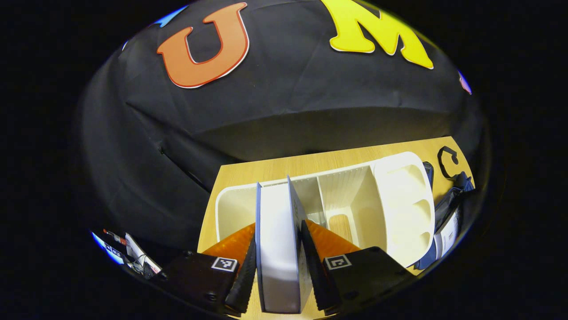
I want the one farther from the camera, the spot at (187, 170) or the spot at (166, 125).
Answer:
The spot at (187, 170)
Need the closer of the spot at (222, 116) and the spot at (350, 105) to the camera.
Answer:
The spot at (350, 105)
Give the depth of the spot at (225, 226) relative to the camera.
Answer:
About 18.3 centimetres
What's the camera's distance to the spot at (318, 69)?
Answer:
About 23.9 centimetres
